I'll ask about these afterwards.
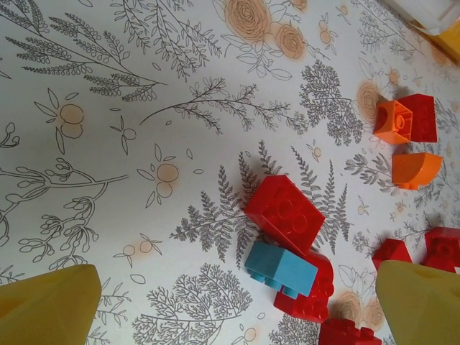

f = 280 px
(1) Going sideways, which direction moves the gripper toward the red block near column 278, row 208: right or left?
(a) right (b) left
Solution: a
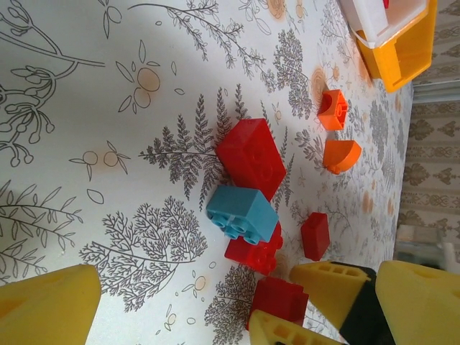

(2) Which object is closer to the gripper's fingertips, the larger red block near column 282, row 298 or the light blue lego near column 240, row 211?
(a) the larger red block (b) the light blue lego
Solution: b
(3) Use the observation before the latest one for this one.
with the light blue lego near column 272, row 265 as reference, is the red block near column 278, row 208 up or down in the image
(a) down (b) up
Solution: b
